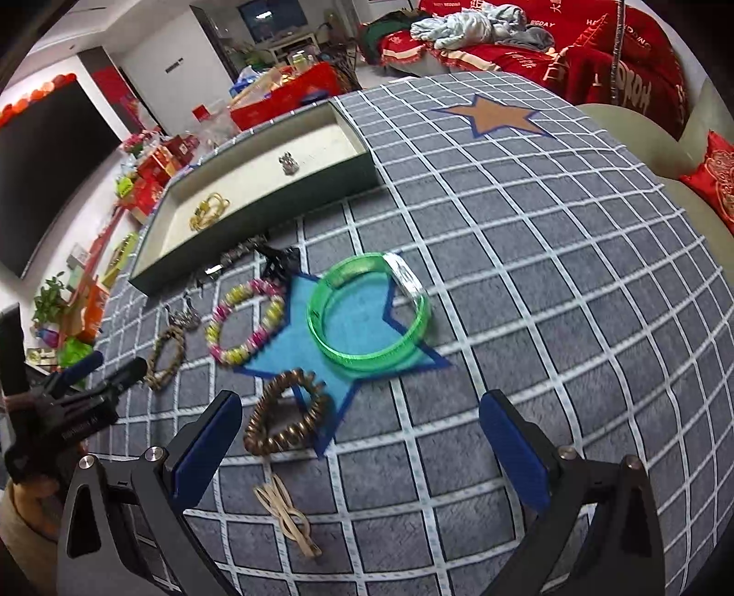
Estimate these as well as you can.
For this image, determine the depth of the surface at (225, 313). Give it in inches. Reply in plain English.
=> Measured from the camera, the surface at (225, 313) is 8.3 in away.
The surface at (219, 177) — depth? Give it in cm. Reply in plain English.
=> The estimated depth of the surface at (219, 177) from the camera is 35.5 cm.
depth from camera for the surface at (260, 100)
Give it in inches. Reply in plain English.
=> The surface at (260, 100) is at a depth of 23.2 in.
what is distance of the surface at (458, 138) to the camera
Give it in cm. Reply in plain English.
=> In camera coordinates, the surface at (458, 138) has a depth of 24.8 cm.
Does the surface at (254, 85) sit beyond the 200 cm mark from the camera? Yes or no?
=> No
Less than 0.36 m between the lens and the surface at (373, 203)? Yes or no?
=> Yes
